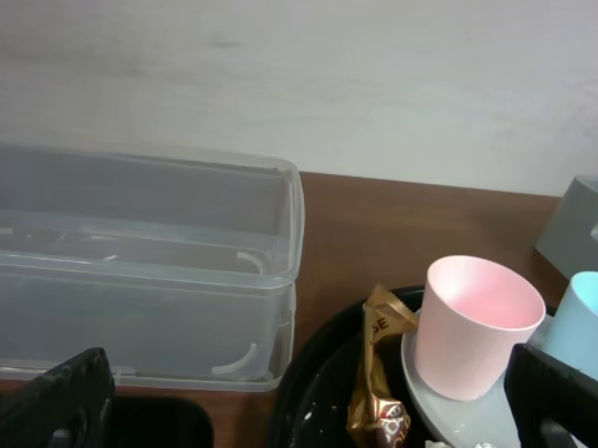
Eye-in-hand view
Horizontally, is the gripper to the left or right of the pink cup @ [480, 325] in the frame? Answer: left
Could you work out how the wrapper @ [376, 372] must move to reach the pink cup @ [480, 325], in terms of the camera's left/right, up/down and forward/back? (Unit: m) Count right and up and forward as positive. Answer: [0.059, 0.040, -0.031]
